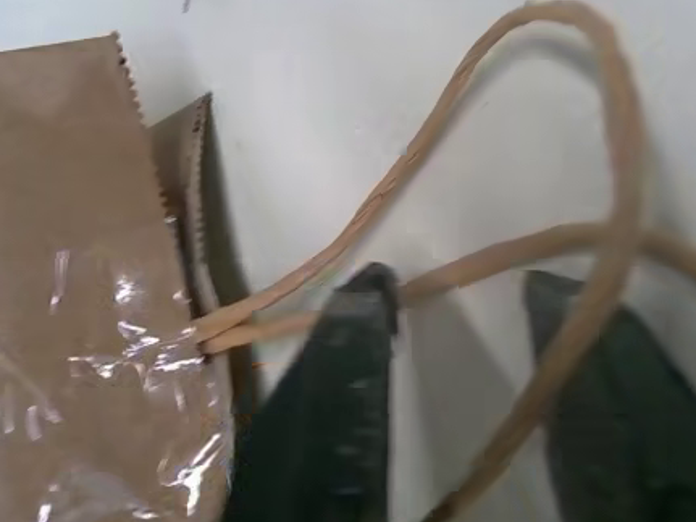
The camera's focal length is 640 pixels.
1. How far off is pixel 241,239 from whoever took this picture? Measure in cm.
13.8 cm.
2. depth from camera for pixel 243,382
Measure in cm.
13.2 cm.
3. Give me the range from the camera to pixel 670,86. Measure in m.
0.084 m.
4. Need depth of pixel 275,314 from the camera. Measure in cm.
12.8 cm.
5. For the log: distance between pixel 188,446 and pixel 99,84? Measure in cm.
7.2 cm.
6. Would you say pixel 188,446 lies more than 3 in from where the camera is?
Yes.
